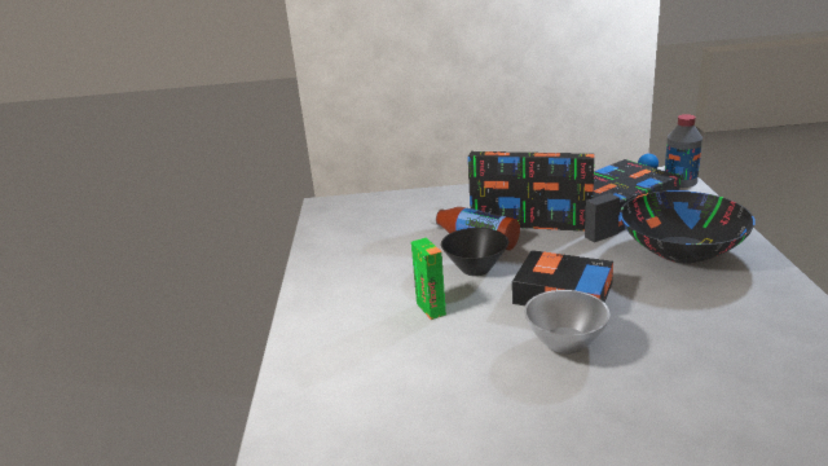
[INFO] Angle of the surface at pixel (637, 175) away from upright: 90 degrees
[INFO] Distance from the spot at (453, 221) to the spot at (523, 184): 133 millimeters
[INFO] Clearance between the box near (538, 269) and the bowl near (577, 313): 14 millimeters
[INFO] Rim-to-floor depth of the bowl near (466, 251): 40 millimeters
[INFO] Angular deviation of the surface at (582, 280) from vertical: 90 degrees
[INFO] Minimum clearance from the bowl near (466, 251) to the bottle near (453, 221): 12 millimeters
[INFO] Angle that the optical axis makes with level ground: 26 degrees
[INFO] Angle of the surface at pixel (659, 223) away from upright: 49 degrees
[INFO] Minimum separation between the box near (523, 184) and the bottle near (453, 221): 15 millimeters
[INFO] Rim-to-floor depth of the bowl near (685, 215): 57 millimeters
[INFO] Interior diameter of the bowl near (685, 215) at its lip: 187 millimeters
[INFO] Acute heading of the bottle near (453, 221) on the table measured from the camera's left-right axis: 37 degrees
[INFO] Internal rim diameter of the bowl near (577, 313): 100 millimeters
